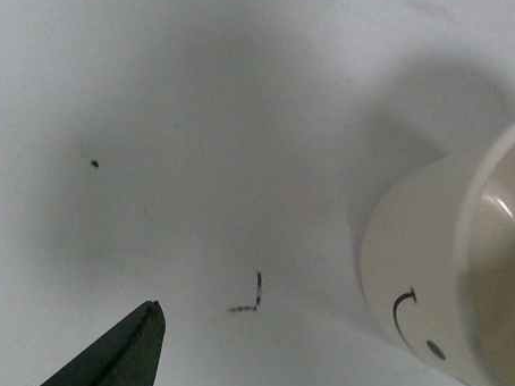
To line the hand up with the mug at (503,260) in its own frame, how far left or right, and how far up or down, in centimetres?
It's 8.5 cm to the right and 5.3 cm down in the gripper's frame.
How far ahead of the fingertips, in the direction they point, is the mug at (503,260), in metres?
0.089 m or so.
